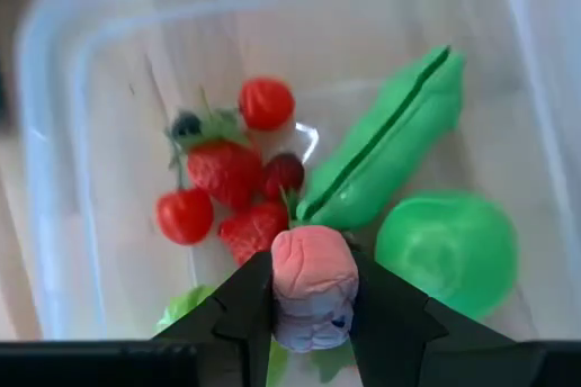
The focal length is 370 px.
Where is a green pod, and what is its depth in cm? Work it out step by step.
Pixel: (354, 183)
Endpoints: (359, 119), (416, 169)
Span in the image = sqrt((416 - 359)^2 + (169 - 119)^2) = 76 px
True span ≈ 3.0 cm
Depth = focal length * true span / span in the image = 370 * 3.0 / 76 = 14.6 cm
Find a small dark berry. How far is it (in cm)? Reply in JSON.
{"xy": [186, 124], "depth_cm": 16.5}
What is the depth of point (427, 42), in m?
0.172
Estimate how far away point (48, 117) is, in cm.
18.0
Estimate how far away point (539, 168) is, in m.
0.165
